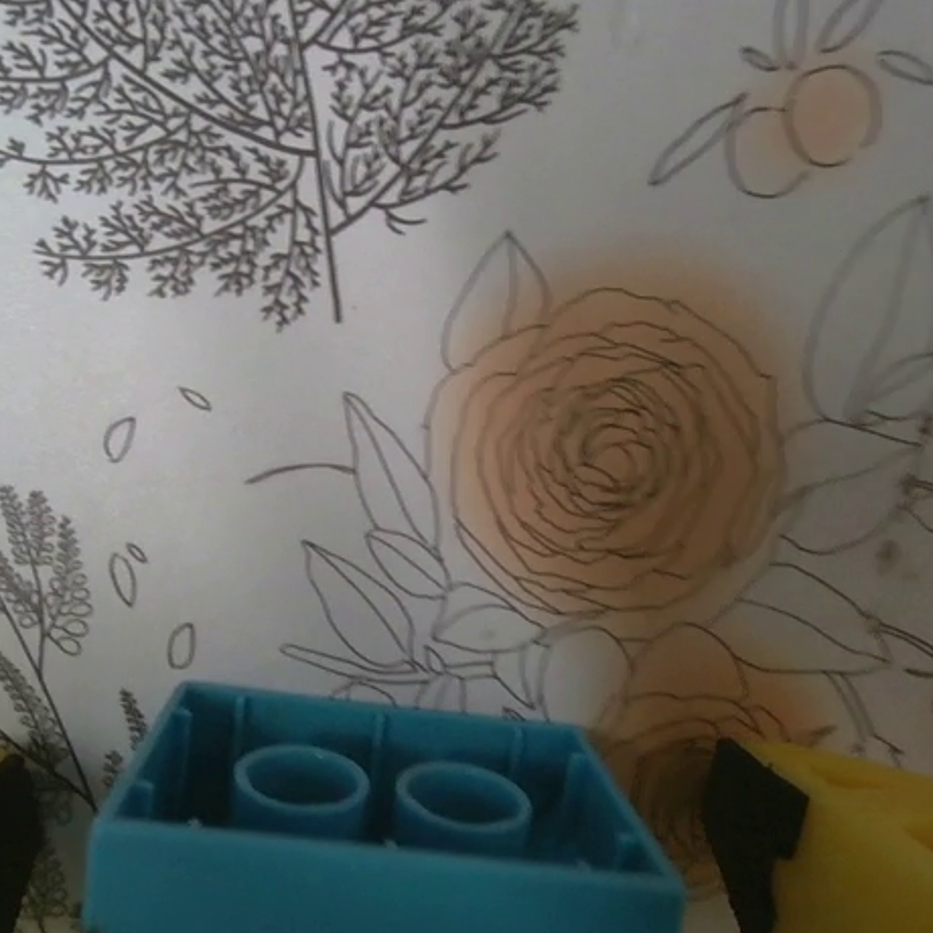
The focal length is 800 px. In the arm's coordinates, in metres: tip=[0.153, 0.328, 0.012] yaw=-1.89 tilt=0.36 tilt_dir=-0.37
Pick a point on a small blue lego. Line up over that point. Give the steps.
Small blue lego: at (329, 856)
Going straight down, the gripper lands at: (370, 784)
Gap right in the picture ≈ -0.005 m
Gap up in the picture ≈ 0.009 m, after correcting for the viewing angle (in raw pixels, the point is below the landing spot)
Picture right, in the arm's axes = (cos(yaw), sin(yaw)) = (cos(-1.89), sin(-1.89)) = (-0.314, -0.949)
Picture up, in the arm's axes = (-sin(yaw), cos(yaw)) = (0.949, -0.314)
Move = gap right × picture right + gap up × picture up = -0.005 × (-0.314, -0.949) + 0.009 × (0.949, -0.314) = (0.010, 0.002) m
Target = tip + move = (0.153, 0.328) + (0.010, 0.002) = (0.163, 0.330) m
Length of the move = √(0.010² + 0.002²) = 0.010 m
Already lined up (within 0.02 m)? 0.010 < 0.02, so yes
